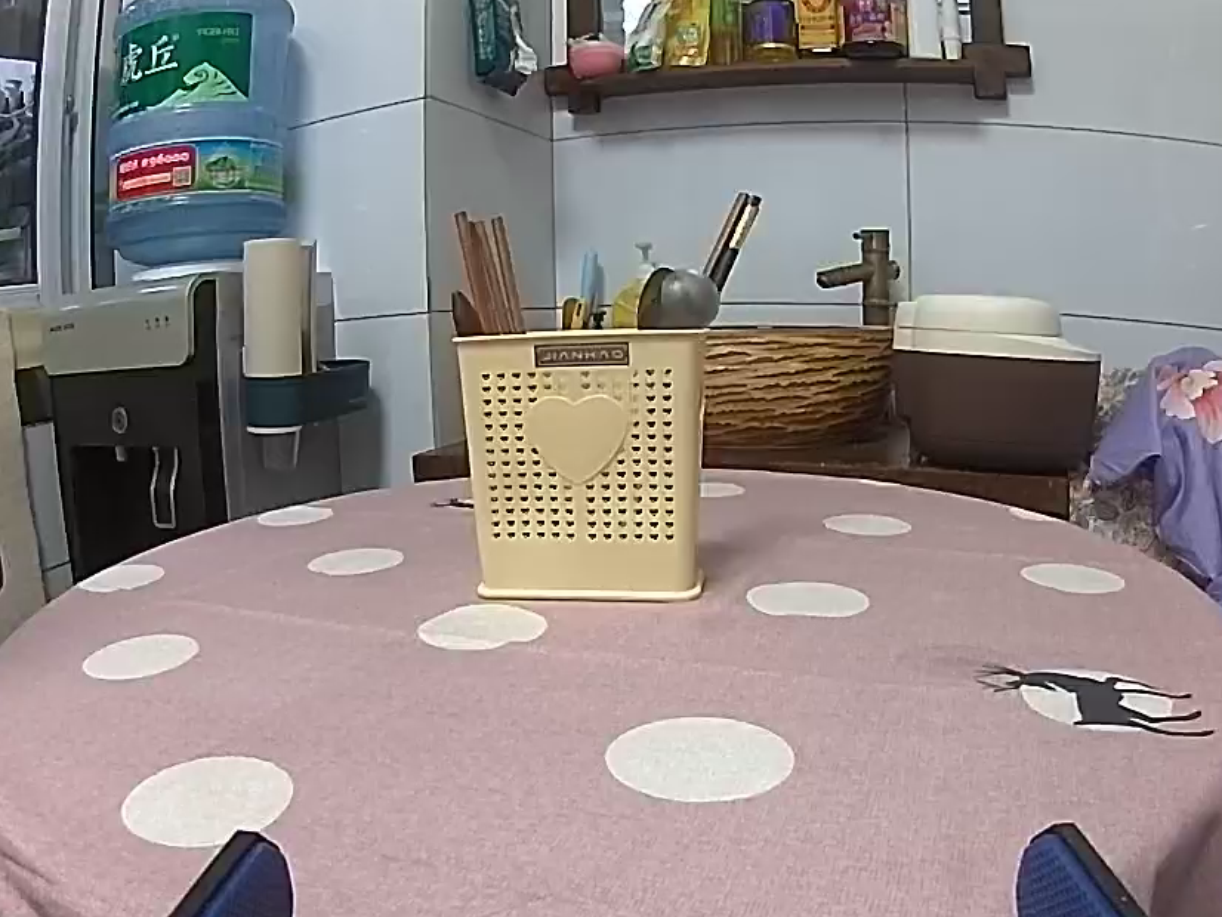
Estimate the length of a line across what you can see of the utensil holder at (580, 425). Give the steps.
Physical span ≈ 13.4 cm
Edges: (469, 465), (700, 465)
Span in pixels = 700 − 469 = 231 px
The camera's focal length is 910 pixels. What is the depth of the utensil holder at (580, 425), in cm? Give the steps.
Depth = focal length × physical span / span in pixels = 910 × 13.4 / 231 = 52.8 cm
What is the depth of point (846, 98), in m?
1.274
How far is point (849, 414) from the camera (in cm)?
108.1
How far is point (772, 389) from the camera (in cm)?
102.5
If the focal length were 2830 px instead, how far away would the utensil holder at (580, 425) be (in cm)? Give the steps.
Depth = focal length × physical span / span in pixels = 2830 × 13.4 / 231 = 164.2 cm
